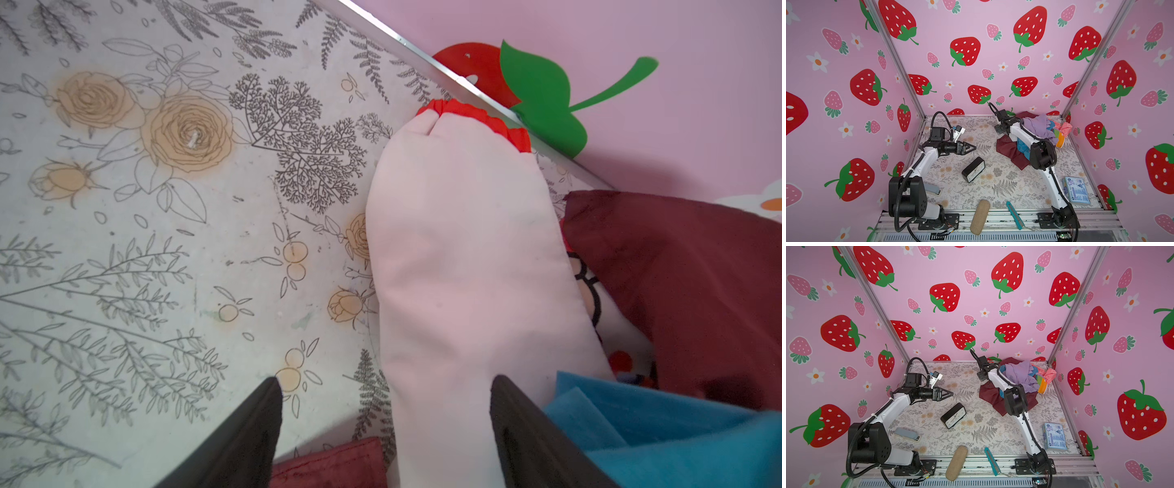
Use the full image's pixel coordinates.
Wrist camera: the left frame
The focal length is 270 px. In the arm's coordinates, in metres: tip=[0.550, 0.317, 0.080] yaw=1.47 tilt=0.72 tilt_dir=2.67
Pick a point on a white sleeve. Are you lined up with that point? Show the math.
White sleeve: pixel (457, 253)
Where the gripper would land, going straight down: (349, 358)
Error right in the image ≈ 0.047 m
Error up in the image ≈ 0.051 m
Image right, in the arm's axes = (cos(yaw), sin(yaw)) = (cos(1.47), sin(1.47)) = (0.101, 0.995)
Image up, in the arm's axes = (-sin(yaw), cos(yaw)) = (-0.995, 0.101)
Move = error right × image right + error up × image up = 0.047 × (0.101, 0.995) + 0.051 × (-0.995, 0.101) = (-0.046, 0.052) m
Goal = tip + move = (0.550, 0.317) + (-0.046, 0.052) = (0.504, 0.369) m
Distance to move = √((-0.046)² + 0.052²) = 0.069 m
Lined up (within 0.02 m)? 0.069 ≥ 0.02, so no
